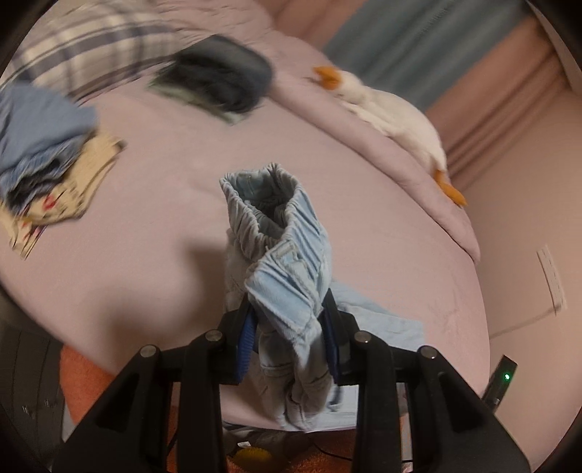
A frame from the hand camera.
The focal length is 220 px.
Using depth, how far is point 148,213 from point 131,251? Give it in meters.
Straight line: 0.053 m.
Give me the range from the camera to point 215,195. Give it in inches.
11.3 in or so.
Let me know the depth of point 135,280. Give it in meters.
That's 0.181 m.
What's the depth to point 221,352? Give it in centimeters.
7.0 cm, roughly.
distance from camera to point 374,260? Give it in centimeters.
Around 39.5 cm.
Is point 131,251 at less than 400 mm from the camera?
Yes
